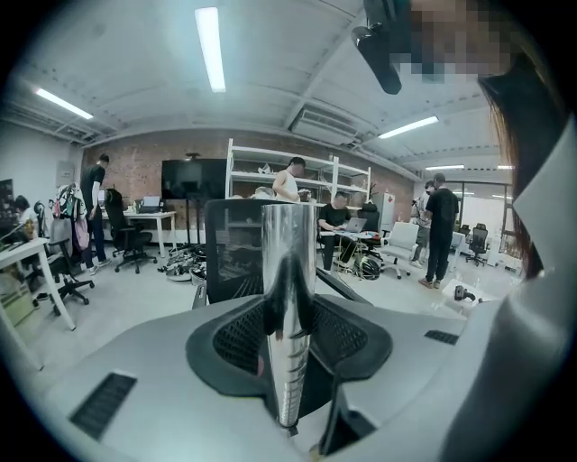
| camera distance the surface at (310, 154) minus the surface at (294, 123) (metres) | 0.6 |
| camera distance the surface at (400, 289) minus the surface at (219, 238) (metres) | 1.1 |
| farther-by the surface at (408, 210) vs the surface at (378, 280) (metres) | 3.0 |
| the surface at (198, 219) observed depth (metres) | 2.5 |
| the surface at (400, 289) to the surface at (219, 238) straight line (metres) | 2.4 |
| spatial distance the surface at (198, 219) to the surface at (294, 123) (metres) | 2.9 |
